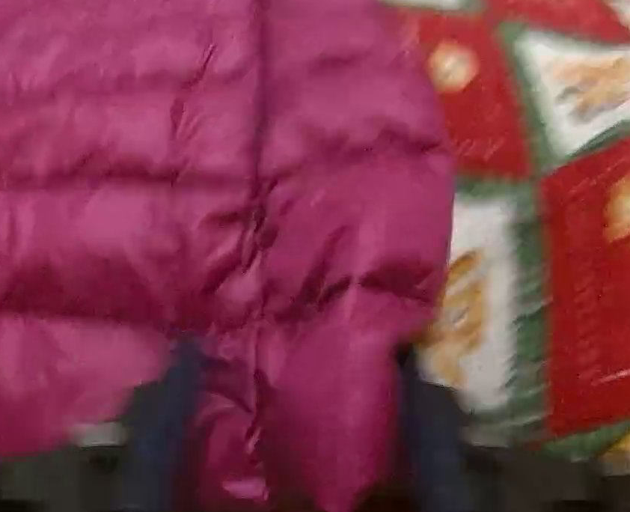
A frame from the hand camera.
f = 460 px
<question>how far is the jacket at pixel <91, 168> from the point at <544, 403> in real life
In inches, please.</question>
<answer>5.9in</answer>
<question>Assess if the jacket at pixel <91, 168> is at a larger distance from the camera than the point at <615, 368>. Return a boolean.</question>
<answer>true</answer>
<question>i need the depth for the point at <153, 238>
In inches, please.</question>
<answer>4.9in</answer>
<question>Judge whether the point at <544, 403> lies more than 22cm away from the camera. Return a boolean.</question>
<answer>false</answer>
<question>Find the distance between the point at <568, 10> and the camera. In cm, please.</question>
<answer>20.2cm</answer>
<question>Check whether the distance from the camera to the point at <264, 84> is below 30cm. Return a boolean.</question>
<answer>true</answer>
